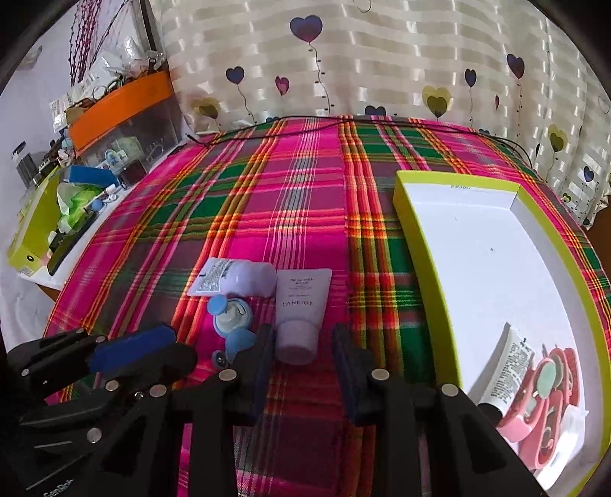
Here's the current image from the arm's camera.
### how far away is the barcode label located at (215, 276) from the plaid-covered desk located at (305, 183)
Estimated: 14.4 cm.

### The lavender Laneige tube — how wide is it in reality?
I'd put it at 2.8 cm.

### How far is the lavender Laneige tube located at (299, 314) to the yellow-rimmed box located at (416, 245)?
Approximately 8.8 cm.

### ok so the yellow-rimmed box and the plaid-covered desk, which one is further away from the camera in this shot
The plaid-covered desk is farther.

### Of the lavender Laneige tube and the barcode label, which has the smaller depth?
The lavender Laneige tube is nearer.

